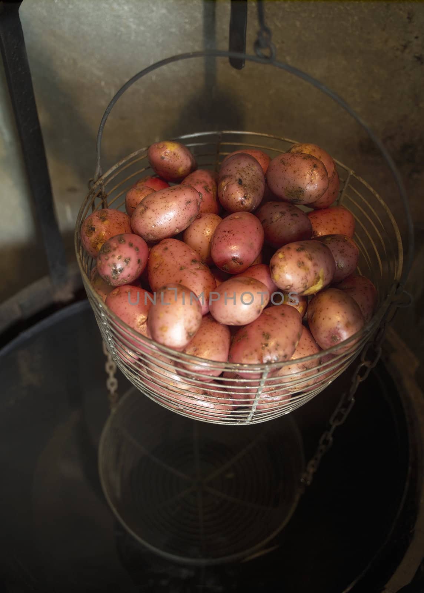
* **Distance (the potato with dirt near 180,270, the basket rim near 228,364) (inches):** 5
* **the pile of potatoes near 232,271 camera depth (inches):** 24
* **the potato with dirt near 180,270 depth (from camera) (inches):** 24
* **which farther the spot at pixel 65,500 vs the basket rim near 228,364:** spot at pixel 65,500
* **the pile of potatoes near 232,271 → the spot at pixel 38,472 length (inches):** 17
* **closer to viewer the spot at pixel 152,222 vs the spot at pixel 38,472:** spot at pixel 152,222
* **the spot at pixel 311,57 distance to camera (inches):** 34
